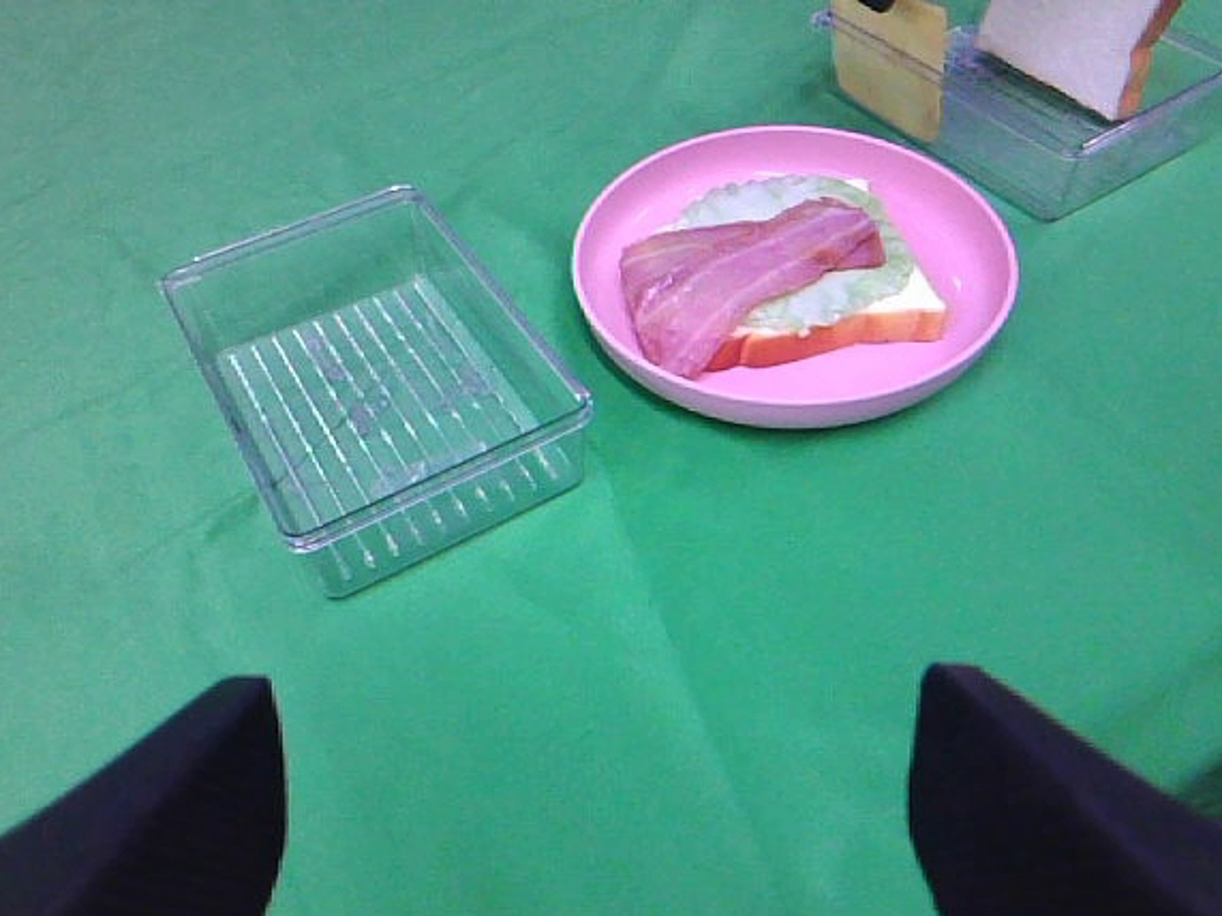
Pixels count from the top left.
The width across the open-faced sandwich at x=784, y=268 works out to 14 cm.
By my estimate, the open-faced sandwich at x=784, y=268 is 50 cm from the camera.
